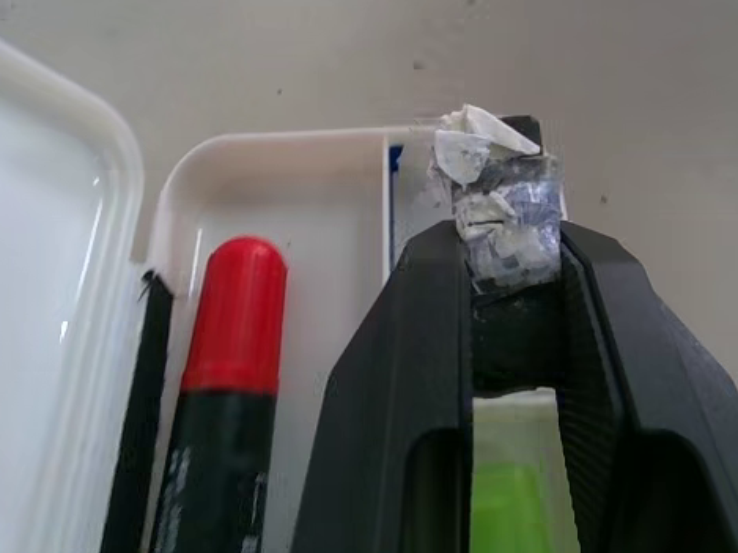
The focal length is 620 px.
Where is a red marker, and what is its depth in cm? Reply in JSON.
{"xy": [210, 511], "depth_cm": 10.6}
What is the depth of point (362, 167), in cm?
14.9
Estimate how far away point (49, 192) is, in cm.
13.8
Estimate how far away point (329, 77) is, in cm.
16.3
